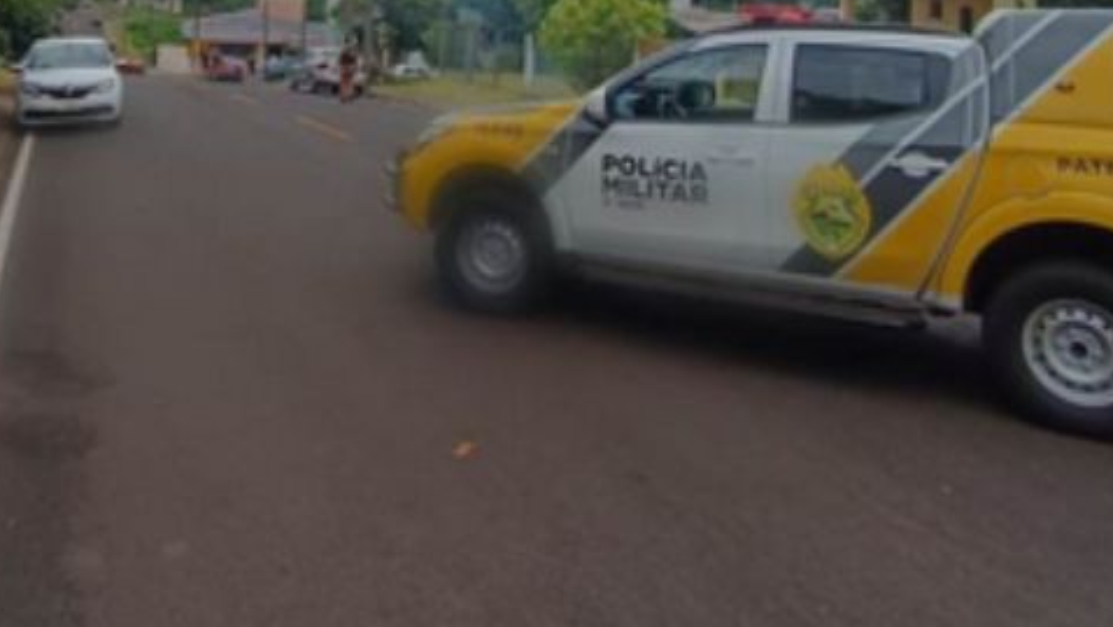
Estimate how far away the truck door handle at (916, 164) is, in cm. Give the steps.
Opposite edges: (889, 164), (951, 164)
Real size: about 31.0 cm
Size in the image = 951 - 889 = 62 px
Focal length: about 1450 px
Distance from the camera = focal length * real size / size in the image = 1450 * 31.0 / 62 = 725.0 cm
